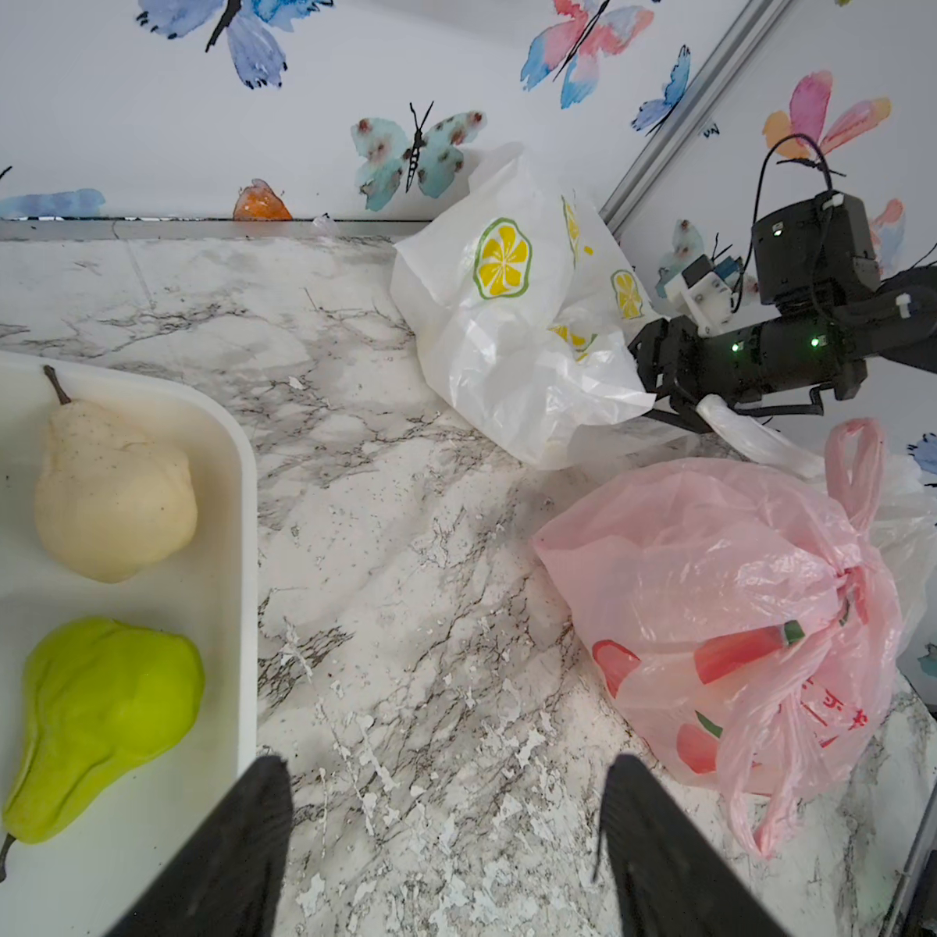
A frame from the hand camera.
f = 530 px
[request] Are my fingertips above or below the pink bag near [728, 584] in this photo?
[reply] Below
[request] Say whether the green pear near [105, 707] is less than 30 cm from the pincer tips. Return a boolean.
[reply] True
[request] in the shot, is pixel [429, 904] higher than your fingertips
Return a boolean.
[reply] False
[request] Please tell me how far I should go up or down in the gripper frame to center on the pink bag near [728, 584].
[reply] Down 10.8 cm
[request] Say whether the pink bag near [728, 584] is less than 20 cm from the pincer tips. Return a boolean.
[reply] False
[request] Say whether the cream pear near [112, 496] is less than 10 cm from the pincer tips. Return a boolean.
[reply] False
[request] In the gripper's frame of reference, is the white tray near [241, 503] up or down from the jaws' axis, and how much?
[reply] Down 4.9 cm
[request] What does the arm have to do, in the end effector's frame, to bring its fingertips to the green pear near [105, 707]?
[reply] Left 13.9 cm, down 9.0 cm and forward 9.2 cm
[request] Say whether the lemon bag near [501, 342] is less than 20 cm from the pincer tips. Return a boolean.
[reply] False
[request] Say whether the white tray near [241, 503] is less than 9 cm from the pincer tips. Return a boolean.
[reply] False
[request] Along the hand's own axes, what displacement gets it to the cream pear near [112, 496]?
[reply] Left 15.8 cm, down 3.4 cm and forward 15.9 cm
